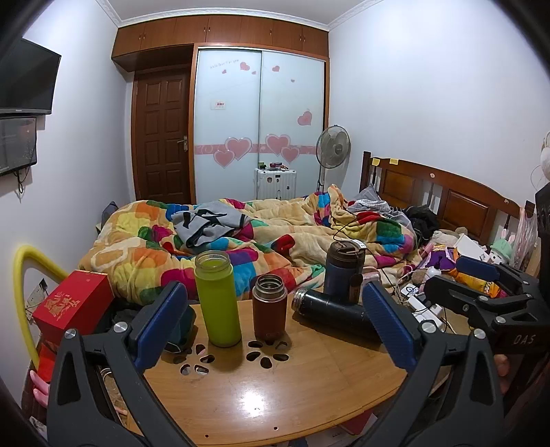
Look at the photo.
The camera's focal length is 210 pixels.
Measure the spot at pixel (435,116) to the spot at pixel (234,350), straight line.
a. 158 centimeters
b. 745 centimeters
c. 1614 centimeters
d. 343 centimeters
a.
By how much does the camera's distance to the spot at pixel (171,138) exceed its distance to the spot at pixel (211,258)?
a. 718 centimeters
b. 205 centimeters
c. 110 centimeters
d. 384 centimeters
b.
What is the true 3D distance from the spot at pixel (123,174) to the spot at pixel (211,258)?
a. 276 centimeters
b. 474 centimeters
a.
